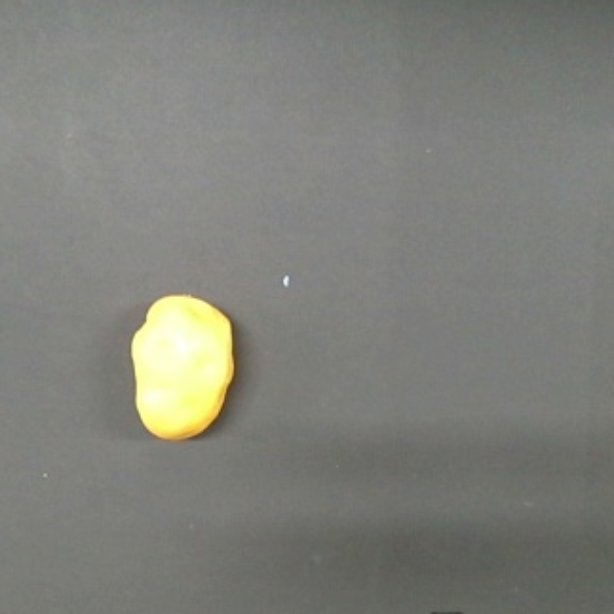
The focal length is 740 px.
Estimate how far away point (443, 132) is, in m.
0.485
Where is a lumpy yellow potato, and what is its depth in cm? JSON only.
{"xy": [183, 343], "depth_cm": 46.3}
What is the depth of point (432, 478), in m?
0.526
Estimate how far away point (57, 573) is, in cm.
54.0
